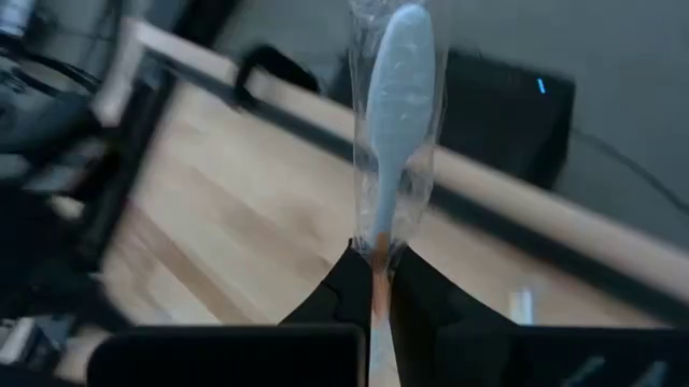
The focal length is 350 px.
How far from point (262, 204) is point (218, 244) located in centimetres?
7.8

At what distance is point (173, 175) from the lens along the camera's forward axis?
1.499ft

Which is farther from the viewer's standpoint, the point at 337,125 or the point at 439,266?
the point at 337,125

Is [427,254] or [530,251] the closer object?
[530,251]

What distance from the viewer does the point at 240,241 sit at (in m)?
0.393

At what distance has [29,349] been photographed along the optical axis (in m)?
0.531

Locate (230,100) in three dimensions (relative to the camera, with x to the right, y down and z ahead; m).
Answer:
(-0.131, -0.108, 0.398)

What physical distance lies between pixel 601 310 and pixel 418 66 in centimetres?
25.3

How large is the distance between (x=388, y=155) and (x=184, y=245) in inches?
16.45

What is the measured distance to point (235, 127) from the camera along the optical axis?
1.367 feet

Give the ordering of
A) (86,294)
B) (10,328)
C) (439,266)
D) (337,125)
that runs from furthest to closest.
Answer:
(10,328) → (86,294) → (337,125) → (439,266)

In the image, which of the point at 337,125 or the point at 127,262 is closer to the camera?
the point at 337,125

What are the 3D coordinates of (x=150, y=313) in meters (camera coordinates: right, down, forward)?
(-0.253, 0.154, 0.448)

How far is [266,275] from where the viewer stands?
1.217 feet

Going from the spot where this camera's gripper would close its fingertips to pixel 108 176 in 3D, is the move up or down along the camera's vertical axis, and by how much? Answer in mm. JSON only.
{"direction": "up", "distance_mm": 28}

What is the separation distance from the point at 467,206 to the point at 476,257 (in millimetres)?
42

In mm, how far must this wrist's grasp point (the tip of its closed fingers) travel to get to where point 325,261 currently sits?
238

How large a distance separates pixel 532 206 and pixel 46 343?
669 mm

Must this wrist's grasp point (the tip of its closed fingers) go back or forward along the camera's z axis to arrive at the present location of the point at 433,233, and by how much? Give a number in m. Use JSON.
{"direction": "forward", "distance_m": 0.188}

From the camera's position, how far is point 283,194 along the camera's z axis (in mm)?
373

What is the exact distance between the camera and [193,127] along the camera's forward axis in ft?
1.481

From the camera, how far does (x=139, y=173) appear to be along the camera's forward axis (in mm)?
492

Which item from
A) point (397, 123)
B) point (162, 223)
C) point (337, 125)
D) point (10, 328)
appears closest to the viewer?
point (397, 123)

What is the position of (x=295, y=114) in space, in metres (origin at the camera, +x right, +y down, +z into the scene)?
(-0.052, -0.083, 0.363)

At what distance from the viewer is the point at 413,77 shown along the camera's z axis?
7.7 cm

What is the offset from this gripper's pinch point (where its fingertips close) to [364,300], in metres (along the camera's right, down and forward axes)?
(-0.007, 0.002, -0.042)

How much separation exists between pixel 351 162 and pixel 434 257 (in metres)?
0.119
